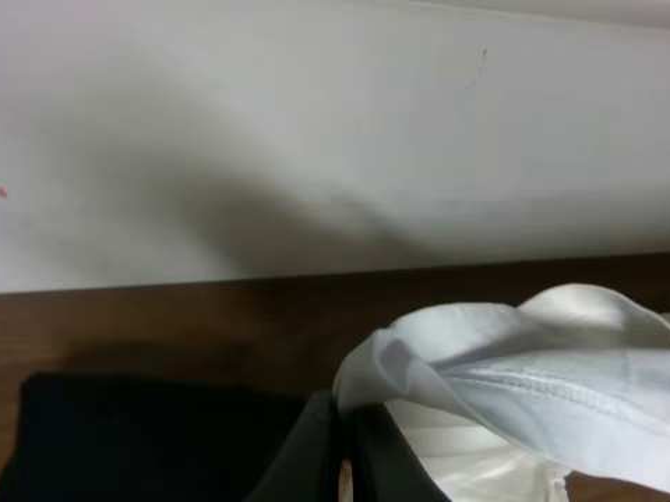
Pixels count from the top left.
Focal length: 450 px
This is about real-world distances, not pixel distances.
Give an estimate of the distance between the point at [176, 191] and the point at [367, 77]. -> Straight line: 19.5 cm.
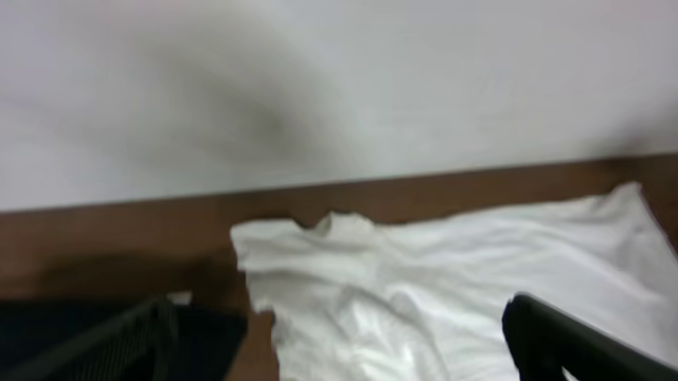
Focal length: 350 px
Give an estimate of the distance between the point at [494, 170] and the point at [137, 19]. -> Straight line: 51.1 cm.
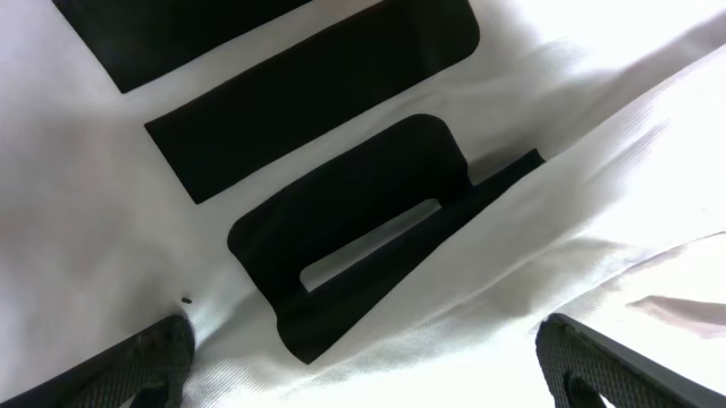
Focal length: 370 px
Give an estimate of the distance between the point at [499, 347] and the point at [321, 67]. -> Straight line: 9.2 cm.
